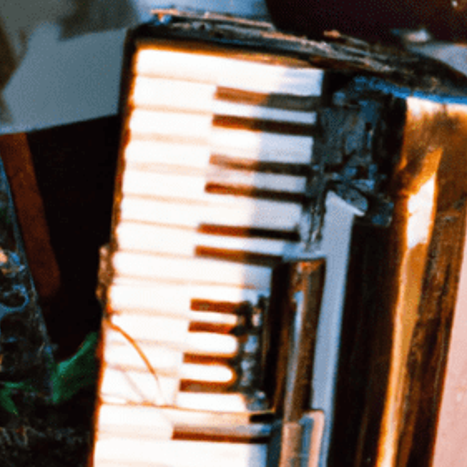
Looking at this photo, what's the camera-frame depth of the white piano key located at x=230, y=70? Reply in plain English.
The camera is separated from the white piano key located at x=230, y=70 by 64.1cm.
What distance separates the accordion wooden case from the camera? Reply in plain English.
The accordion wooden case lies at roughly 59.7cm from the camera.
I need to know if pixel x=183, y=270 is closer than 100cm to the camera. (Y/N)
Y.
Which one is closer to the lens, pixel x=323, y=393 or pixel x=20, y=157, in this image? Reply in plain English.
Of pixel x=20, y=157 and pixel x=323, y=393, the one nearer the lens is pixel x=323, y=393.
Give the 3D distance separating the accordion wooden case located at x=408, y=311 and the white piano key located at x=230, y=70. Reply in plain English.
From the accordion wooden case located at x=408, y=311 to the white piano key located at x=230, y=70 it is 19.9cm.
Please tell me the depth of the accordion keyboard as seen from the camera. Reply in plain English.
Relative to the camera, the accordion keyboard sits at a depth of 65.9cm.
